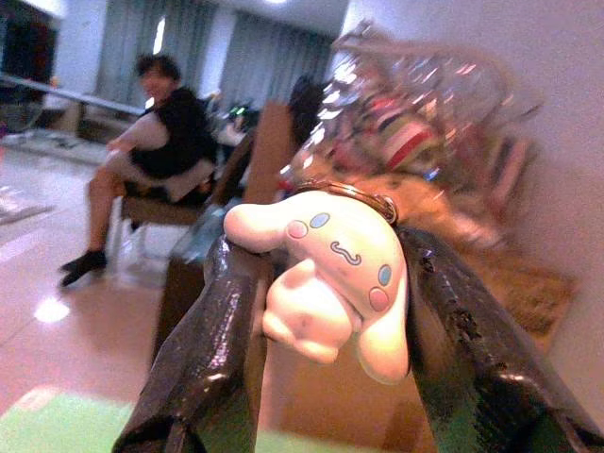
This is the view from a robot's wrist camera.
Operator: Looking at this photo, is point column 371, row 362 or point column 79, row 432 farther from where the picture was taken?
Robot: Point column 79, row 432.
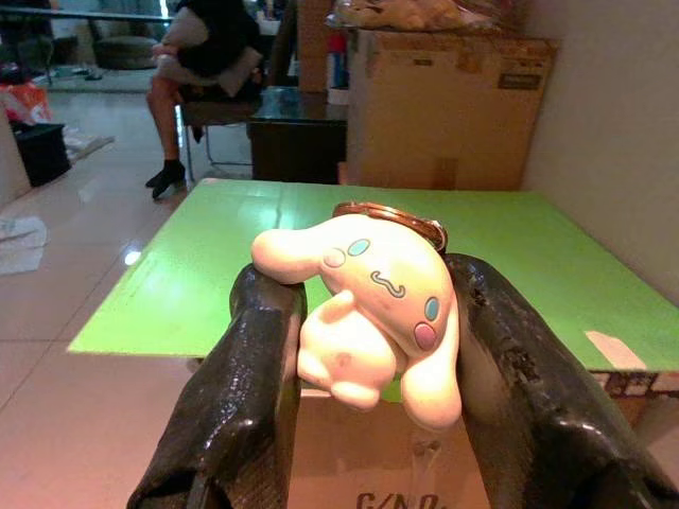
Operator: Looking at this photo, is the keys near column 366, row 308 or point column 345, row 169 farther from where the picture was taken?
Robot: Point column 345, row 169.
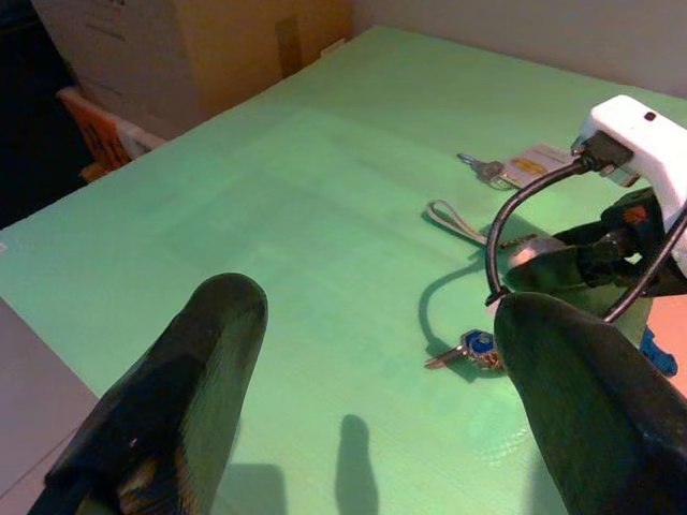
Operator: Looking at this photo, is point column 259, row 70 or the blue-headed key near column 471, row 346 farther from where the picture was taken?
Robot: Point column 259, row 70.
